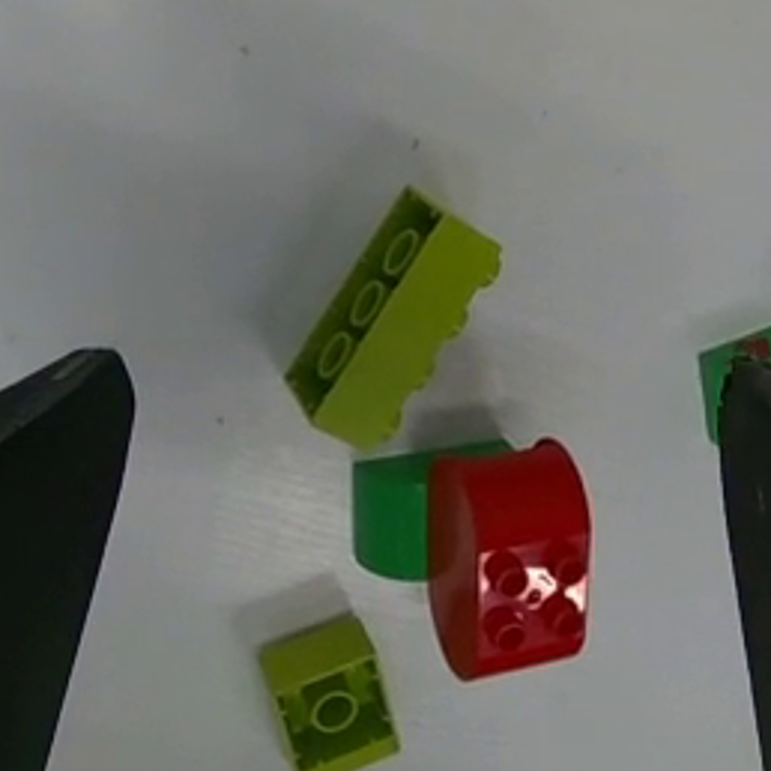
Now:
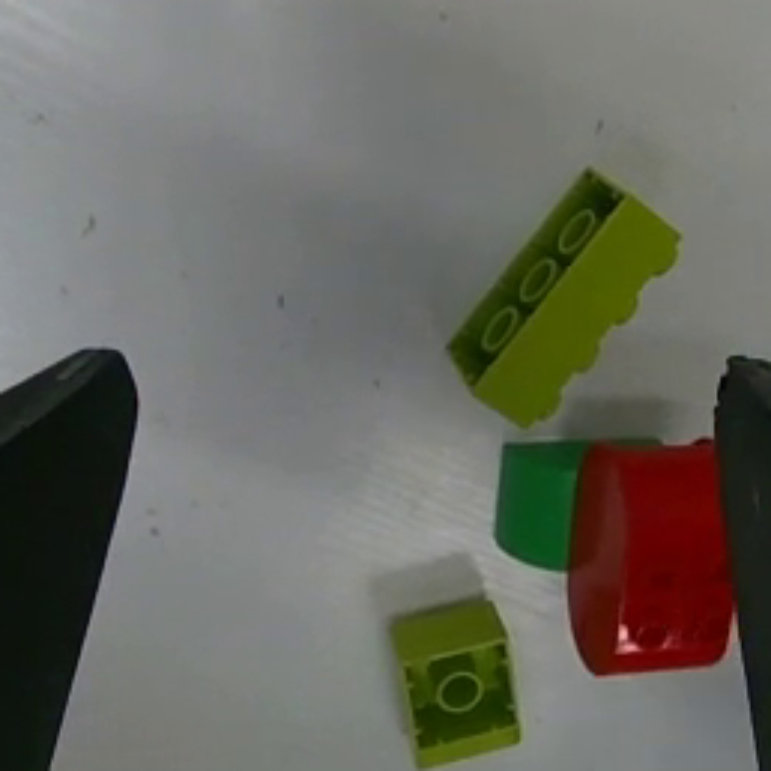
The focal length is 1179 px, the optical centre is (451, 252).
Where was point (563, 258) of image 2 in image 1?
[389, 279]
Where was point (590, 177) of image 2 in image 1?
[409, 196]
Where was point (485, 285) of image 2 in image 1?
[317, 311]
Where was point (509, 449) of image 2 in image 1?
[359, 468]
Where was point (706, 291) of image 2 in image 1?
[536, 291]
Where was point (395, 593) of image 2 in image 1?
[261, 621]
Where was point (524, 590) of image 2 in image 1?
[388, 602]
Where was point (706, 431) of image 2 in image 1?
[551, 426]
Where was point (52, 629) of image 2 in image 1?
on the gripper
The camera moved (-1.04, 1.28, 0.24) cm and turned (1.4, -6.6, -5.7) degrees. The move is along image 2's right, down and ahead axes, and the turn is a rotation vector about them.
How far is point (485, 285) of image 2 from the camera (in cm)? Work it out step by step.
Match in image 1: (317, 311)
Lens distortion: small
With the camera's turn undone = (317, 311) rotated by (-1.4, 6.6, 5.7) degrees = (446, 333)
Parallax in y = 333 - 285 = 48 px
Pixels from centre = 333 - 252 = 81 px
Depth = (focal length × move down - pixels from centre × move ahead) / parallax = (1179 × 1.28 - 81 × 0.24) / 48 = (1509.12 - 19.44) / 48 = 1489.68 / 48 = 31.0 cm
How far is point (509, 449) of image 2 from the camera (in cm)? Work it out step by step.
Match in image 1: (359, 468)
Lens distortion: small
With the camera's turn undone = (359, 468) rotated by (-1.4, 6.6, 5.7) degrees = (472, 494)
Parallax in y = 494 - 449 = 45 px
Pixels from centre = 494 - 252 = 242 px
Depth = (focal length × move down - pixels from centre × move ahead) / parallax = (1179 × 1.28 - 242 × 0.24) / 45 = (1509.12 - 58.08) / 45 = 1451.04 / 45 = 32.2 cm
